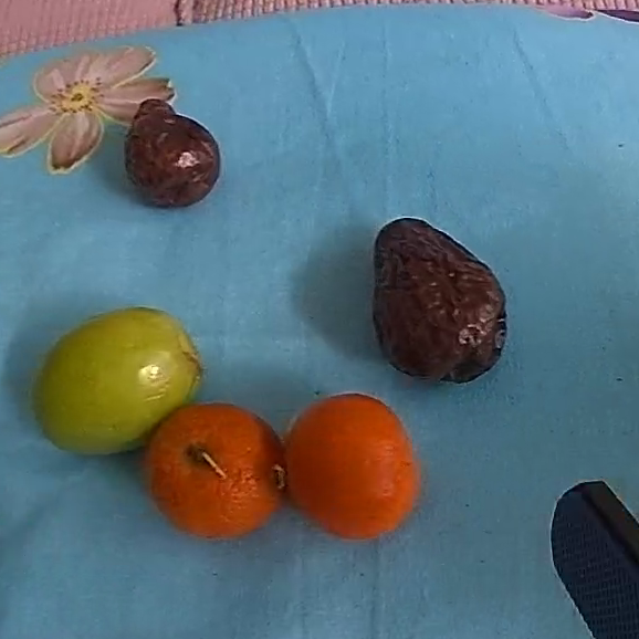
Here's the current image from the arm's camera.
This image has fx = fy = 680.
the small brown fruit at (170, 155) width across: 3.6 centimeters
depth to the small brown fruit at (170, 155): 23.0 centimeters
